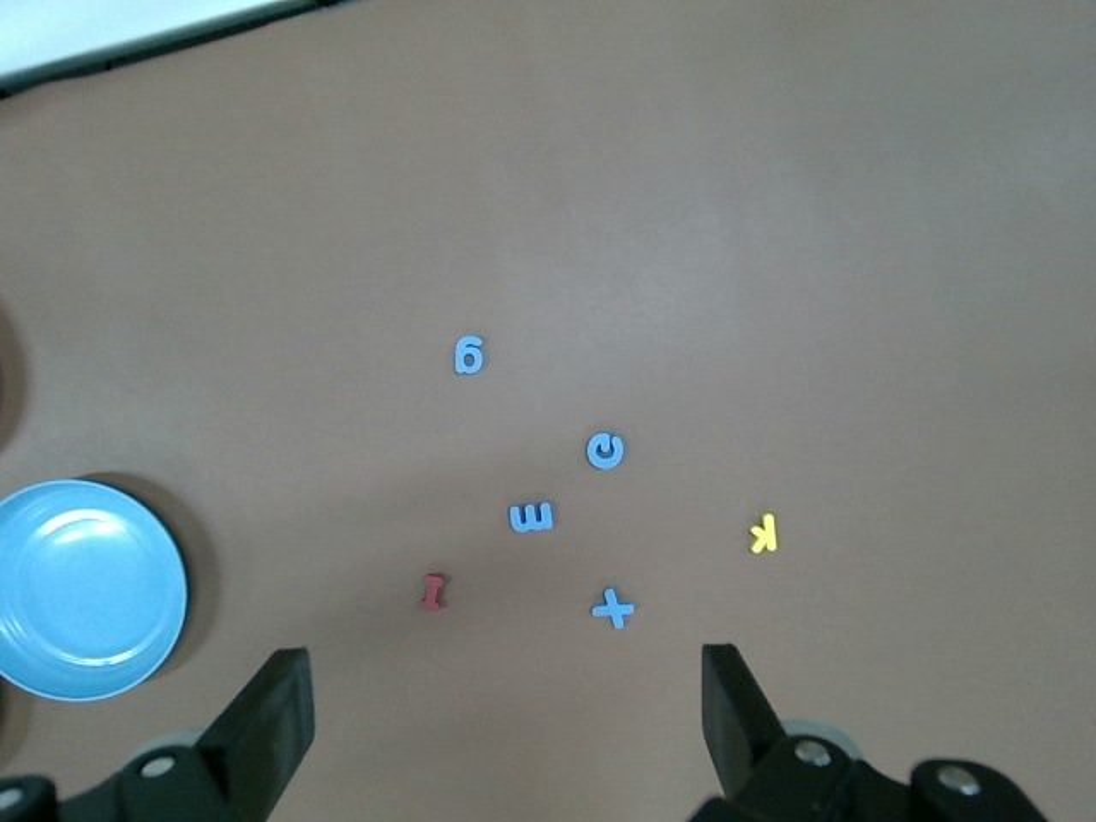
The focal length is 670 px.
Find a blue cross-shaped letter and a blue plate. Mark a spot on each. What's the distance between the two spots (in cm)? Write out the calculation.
Blue cross-shaped letter: at (613, 608), depth ≈ 58.9 cm
Blue plate: at (93, 577), depth ≈ 58.4 cm
Difference in the image plane ≈ 46.4 cm
Depth difference = 58.9 - 58.4 = 0.5 cm
Total distance = √(difference in the image plane² + depth difference²) = √(46.4² + 0.5²) = 46.4 cm
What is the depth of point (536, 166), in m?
0.565
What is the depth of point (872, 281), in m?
0.568
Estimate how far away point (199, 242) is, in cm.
57.4
